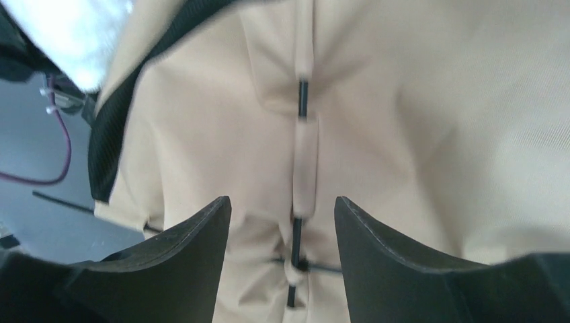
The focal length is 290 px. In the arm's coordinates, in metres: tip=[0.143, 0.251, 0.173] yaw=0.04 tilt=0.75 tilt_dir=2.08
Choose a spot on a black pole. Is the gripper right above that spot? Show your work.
Black pole: pixel (304, 99)
Spot straight below the gripper: (326, 169)
Gap right in the image ≈ -0.008 m
Gap up in the image ≈ 0.052 m
Image right, in the arm's axes = (cos(yaw), sin(yaw)) = (cos(0.04), sin(0.04)) = (0.999, 0.040)
Image up, in the arm's axes = (-sin(yaw), cos(yaw)) = (-0.040, 0.999)
Move = gap right × image right + gap up × image up = -0.008 × (0.999, 0.040) + 0.052 × (-0.040, 0.999) = (-0.010, 0.052) m
New position = tip + move = (0.143, 0.251) + (-0.010, 0.052) = (0.133, 0.303) m
Length of the move = √((-0.010)² + 0.052²) = 0.053 m
Lined up (within 0.02 m)? 0.053 ≥ 0.02, so no
